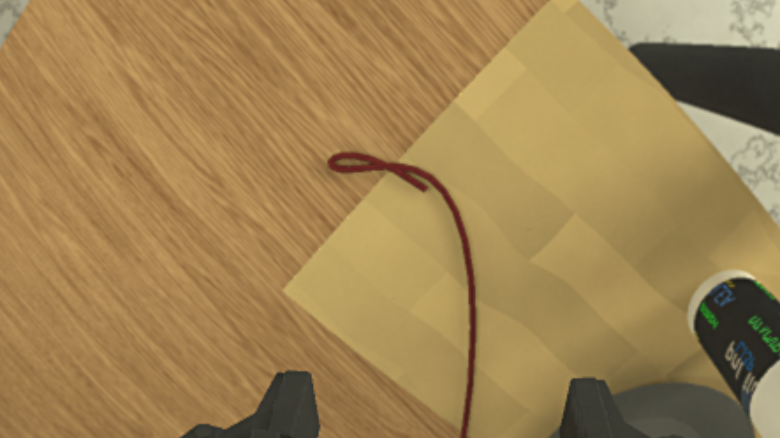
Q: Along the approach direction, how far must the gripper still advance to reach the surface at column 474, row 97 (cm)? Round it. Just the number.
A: 27
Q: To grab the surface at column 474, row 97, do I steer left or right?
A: right
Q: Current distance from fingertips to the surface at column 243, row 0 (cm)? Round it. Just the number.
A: 33
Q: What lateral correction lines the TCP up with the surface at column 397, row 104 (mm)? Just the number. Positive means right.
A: -35
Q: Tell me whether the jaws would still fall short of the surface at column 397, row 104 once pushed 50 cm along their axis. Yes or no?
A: no
